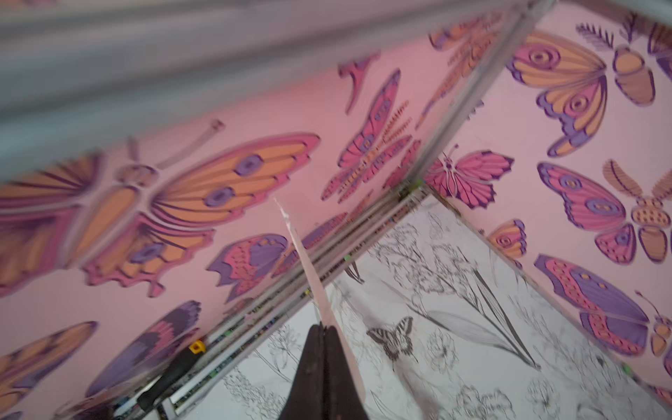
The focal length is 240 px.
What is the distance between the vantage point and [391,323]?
16.41 inches

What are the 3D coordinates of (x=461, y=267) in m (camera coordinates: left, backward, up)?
(-0.290, -0.494, -0.123)

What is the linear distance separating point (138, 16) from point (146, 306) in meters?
0.225

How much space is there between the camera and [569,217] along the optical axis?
1.395 feet

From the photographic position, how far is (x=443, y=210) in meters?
0.564

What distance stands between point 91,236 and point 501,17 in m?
0.496

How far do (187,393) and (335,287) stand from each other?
0.264m

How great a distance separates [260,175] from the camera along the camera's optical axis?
0.199 metres

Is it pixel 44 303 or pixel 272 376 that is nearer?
pixel 44 303

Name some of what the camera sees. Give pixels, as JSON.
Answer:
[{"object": "cream ribbon", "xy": [302, 254]}]

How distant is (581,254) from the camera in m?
0.436

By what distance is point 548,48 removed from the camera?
35.0 cm

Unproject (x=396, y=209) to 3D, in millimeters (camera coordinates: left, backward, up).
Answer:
(-174, -562, -9)

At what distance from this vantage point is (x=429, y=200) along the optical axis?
575mm

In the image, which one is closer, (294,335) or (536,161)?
(294,335)

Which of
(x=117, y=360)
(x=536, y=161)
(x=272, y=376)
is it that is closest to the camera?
(x=117, y=360)

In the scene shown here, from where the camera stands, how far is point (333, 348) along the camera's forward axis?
78 mm

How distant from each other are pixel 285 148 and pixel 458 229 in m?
0.496
